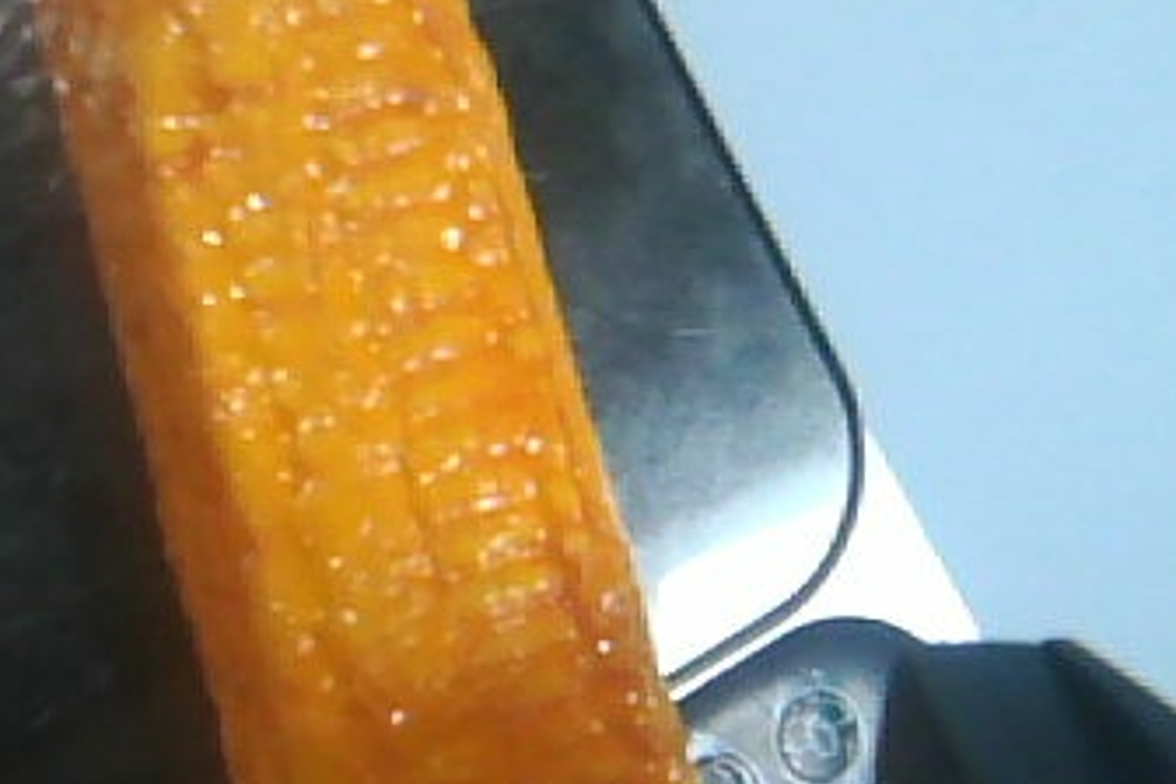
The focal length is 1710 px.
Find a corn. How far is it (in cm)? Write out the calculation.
Pixel: (390, 523)
Edges: (126, 373), (543, 266)
Apparent span = √((543 - 126)² + (373 - 266)²) = 431 px
True span ≈ 3.7 cm
Depth = focal length × true span / apparent span = 1710 × 3.7 / 431 = 14.7 cm
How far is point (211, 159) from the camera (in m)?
0.138
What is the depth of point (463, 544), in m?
0.137
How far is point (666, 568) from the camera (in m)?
0.184
